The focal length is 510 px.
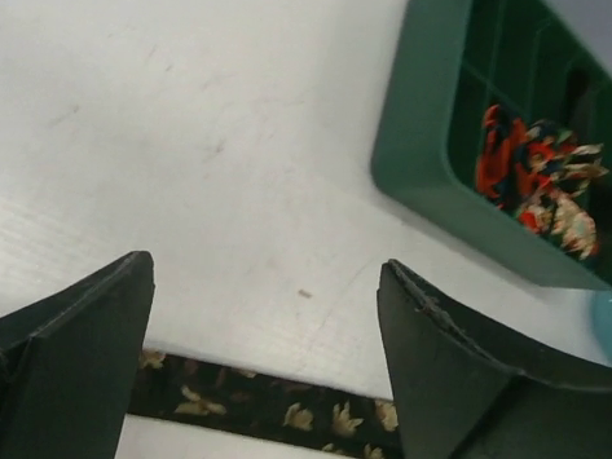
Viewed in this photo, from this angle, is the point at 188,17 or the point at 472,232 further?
the point at 472,232

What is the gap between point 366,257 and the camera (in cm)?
42.6

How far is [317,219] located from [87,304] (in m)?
0.302

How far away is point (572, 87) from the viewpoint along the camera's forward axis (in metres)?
0.518

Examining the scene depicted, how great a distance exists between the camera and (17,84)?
0.893 ft

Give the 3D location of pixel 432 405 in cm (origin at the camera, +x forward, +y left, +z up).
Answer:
(9.7, -2.4, -3.3)

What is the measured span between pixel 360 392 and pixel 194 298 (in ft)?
0.534

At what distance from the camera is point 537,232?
0.463 meters

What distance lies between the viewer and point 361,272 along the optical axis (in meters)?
0.420

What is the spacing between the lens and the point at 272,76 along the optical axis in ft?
1.251

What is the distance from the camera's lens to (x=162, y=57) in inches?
12.90

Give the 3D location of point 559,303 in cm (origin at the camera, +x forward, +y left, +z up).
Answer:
(60.8, -29.5, -8.5)

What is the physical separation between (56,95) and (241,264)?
158mm

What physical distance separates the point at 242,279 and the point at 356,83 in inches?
7.92

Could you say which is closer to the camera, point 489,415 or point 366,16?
point 489,415

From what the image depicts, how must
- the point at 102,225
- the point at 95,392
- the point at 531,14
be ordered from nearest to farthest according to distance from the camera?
the point at 95,392
the point at 102,225
the point at 531,14

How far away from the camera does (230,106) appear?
35.7cm
